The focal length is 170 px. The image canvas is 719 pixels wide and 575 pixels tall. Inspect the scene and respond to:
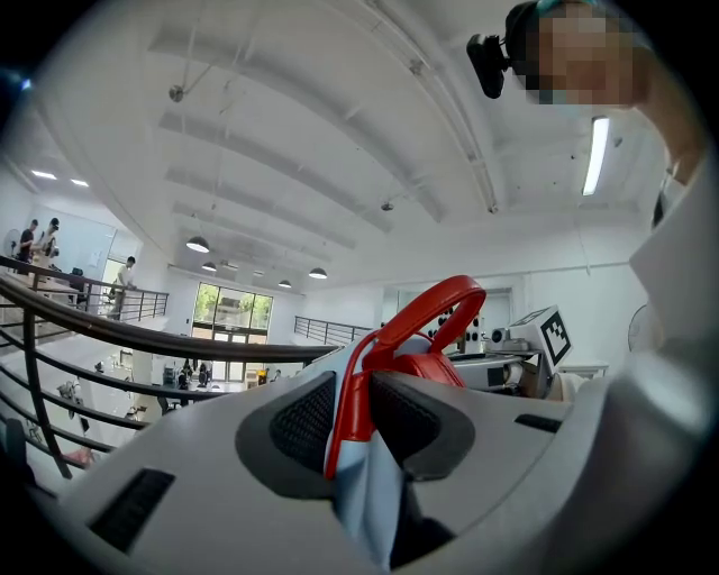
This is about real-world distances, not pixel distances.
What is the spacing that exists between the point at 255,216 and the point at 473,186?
18.065 feet

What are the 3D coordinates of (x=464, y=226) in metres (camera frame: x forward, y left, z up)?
(3.530, -2.524, 1.470)

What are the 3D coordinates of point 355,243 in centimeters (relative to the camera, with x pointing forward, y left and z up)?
(601.5, 10.8, 162.1)

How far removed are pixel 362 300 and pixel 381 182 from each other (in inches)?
142.93

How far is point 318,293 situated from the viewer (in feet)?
23.417

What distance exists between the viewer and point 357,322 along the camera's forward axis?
219.13 inches

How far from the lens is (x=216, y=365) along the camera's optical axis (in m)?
6.193

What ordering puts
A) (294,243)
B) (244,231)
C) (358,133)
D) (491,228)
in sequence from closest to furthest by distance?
(358,133), (491,228), (244,231), (294,243)

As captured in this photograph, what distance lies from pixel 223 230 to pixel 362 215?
188.60 inches

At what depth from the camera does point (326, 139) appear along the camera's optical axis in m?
2.256

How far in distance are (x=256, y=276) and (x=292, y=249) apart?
2.219 m

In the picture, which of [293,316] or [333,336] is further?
[293,316]

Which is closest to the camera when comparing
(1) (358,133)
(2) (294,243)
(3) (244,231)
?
(1) (358,133)

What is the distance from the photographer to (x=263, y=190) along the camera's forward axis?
3.510 metres

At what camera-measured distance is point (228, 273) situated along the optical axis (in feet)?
19.877

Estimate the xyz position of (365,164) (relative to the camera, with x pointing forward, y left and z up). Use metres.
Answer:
(2.727, -0.132, 2.283)

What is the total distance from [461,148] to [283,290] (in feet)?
24.821

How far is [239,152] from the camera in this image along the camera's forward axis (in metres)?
2.217

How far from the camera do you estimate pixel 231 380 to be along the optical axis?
649.0 cm

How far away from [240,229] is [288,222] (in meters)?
1.840

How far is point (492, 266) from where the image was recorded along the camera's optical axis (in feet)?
10.037

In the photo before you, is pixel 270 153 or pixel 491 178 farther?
pixel 270 153

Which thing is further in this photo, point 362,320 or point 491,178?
point 362,320
